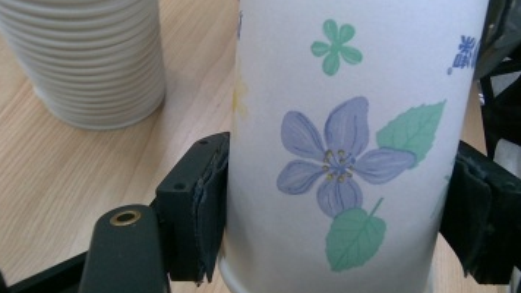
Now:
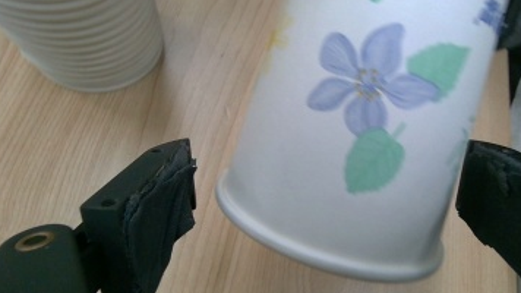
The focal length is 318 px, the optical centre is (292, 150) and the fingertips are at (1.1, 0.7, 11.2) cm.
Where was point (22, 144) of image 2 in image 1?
[16, 172]
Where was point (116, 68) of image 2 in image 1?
[118, 107]
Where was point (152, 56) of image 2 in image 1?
[154, 101]
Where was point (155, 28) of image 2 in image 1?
[159, 77]
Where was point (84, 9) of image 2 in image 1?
[97, 49]
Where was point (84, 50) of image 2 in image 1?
[88, 88]
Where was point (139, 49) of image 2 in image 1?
[142, 92]
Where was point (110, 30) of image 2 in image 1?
[118, 70]
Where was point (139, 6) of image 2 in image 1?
[146, 56]
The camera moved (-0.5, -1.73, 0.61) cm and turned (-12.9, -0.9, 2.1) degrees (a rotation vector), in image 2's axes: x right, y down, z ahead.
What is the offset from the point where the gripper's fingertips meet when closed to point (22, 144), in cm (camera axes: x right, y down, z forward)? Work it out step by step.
In image 1: (16, 172)
Lens distortion: small
With the camera's turn undone = (16, 172) rotated by (12.9, 0.9, -2.1) degrees = (23, 110)
Parallax in y = 110 - 144 = -34 px
Pixels from centre = 110 - 150 = -40 px
Depth = (focal length × move down - pixels from centre × move ahead) / parallax = (318 × (-1.73) - (-40) × 0.61) / (-34) = (-550.14 - (-24.4)) / (-34) = -525.74 / (-34) = 15.5 cm
Right of the camera = (x - centre x) × depth / focal length = (22 - 292) × 15.5 / 318 = -13.2 cm
Down from the camera = (y - centre y) × depth / focal length = (144 - 150) × 15.5 / 318 = -0.3 cm
From the fingertips = (right, down, depth) - fingertips = (-13.2, -0.3, 15.5) - (1.1, 0.7, 11.2) = (-14.3, -1.0, 4.3) cm
Between the fingers? no
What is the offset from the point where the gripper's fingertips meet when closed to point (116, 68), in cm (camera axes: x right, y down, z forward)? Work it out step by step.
In image 1: (118, 107)
Lens distortion: small
With the camera's turn undone = (118, 107) rotated by (12.9, 0.9, -2.1) degrees = (112, 38)
Parallax in y = 38 - 68 = -30 px
Pixels from centre = 38 - 150 = -112 px
Depth = (focal length × move down - pixels from centre × move ahead) / parallax = (318 × (-1.73) - (-112) × 0.61) / (-30) = (-550.14 - (-68.32)) / (-30) = -481.82 / (-30) = 16.1 cm
Right of the camera = (x - centre x) × depth / focal length = (116 - 292) × 16.1 / 318 = -8.9 cm
Down from the camera = (y - centre y) × depth / focal length = (68 - 150) × 16.1 / 318 = -4.2 cm
From the fingertips = (right, down, depth) - fingertips = (-8.9, -4.2, 16.1) - (1.1, 0.7, 11.2) = (-10.0, -4.9, 4.9) cm
Between the fingers? no
